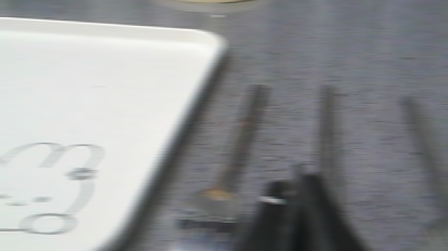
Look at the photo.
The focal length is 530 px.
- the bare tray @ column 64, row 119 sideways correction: 5.5 in to the left
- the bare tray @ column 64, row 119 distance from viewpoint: 12.8 in
